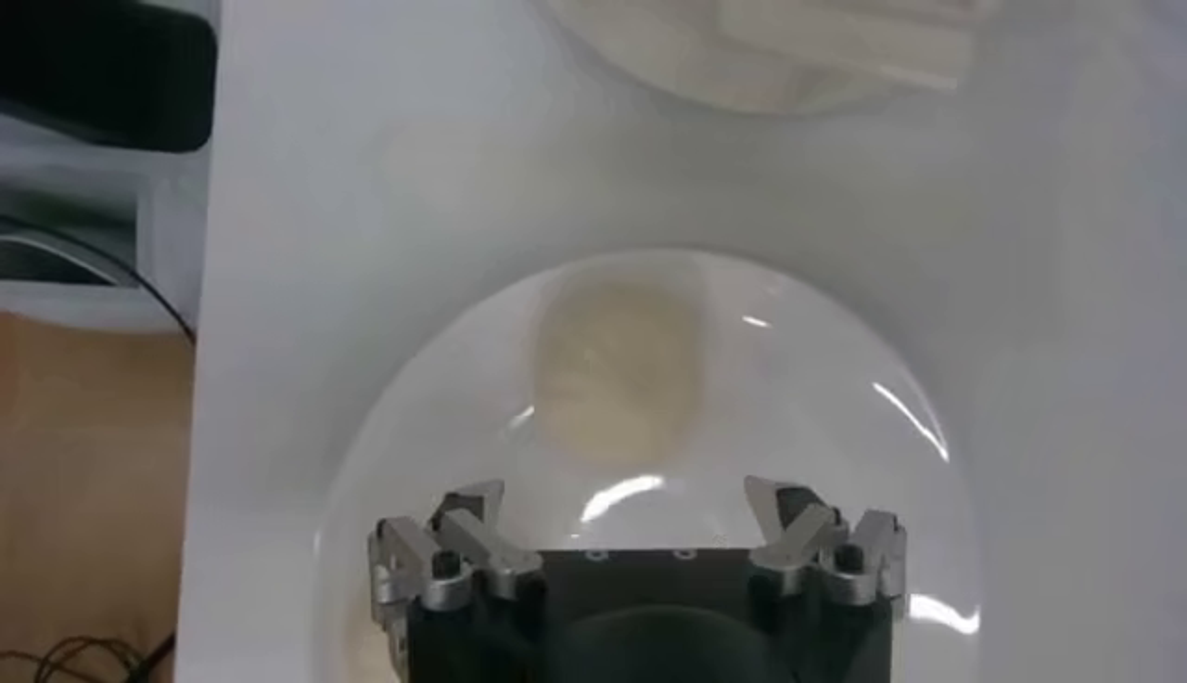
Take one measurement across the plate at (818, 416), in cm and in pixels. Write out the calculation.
Actual size ≈ 29.0 cm
Opposite edges: (344, 465), (958, 467)
Size in the image = √((958 − 344)² + (467 − 465)²) = 614 px
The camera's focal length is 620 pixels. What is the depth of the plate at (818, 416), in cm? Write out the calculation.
Distance = focal length × actual size / size in the image = 620 × 29.0 / 614 = 29.3 cm
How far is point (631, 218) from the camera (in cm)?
30.8
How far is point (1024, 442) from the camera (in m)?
0.34
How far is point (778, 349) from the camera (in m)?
0.30
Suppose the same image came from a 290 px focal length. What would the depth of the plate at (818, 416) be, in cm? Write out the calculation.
Distance = focal length × actual size / size in the image = 290 × 29.0 / 614 = 13.7 cm
